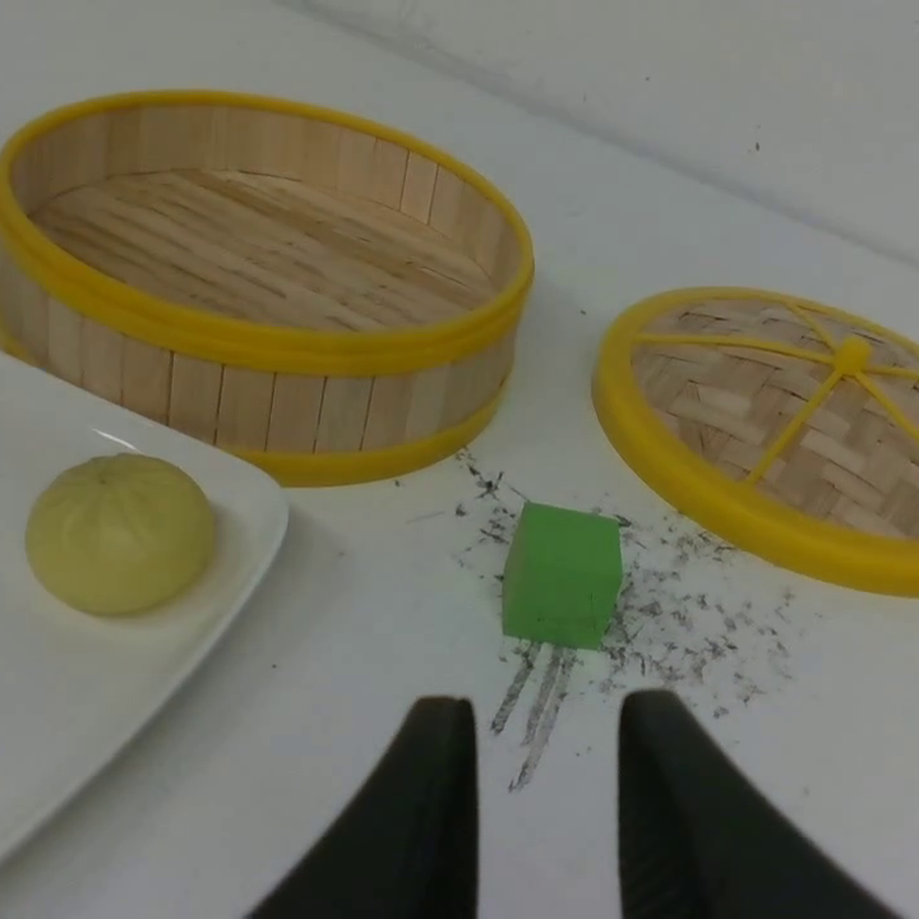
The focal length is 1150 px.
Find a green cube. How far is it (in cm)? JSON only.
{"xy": [562, 569], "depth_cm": 38.8}
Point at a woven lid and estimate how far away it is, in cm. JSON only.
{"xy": [812, 435], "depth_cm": 49.7}
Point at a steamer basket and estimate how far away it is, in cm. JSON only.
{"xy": [262, 263], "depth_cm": 51.9}
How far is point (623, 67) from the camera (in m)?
0.790
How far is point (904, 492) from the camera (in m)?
0.487
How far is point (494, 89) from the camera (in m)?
0.844
